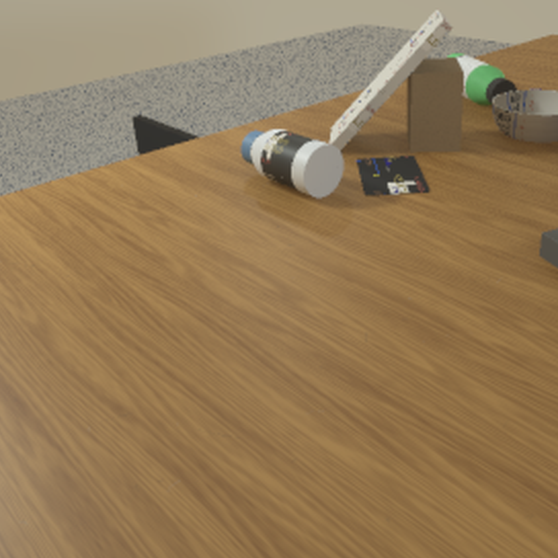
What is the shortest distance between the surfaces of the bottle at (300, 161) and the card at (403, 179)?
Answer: 2 cm
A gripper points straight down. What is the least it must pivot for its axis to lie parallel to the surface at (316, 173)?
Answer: 0°
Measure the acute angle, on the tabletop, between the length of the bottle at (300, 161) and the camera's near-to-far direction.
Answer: 37°
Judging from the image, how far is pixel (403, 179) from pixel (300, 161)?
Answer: 10 cm
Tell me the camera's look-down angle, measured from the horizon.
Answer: 30°
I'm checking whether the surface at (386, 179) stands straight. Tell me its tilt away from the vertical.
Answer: 90°
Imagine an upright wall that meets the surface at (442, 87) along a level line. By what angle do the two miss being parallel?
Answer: 0°
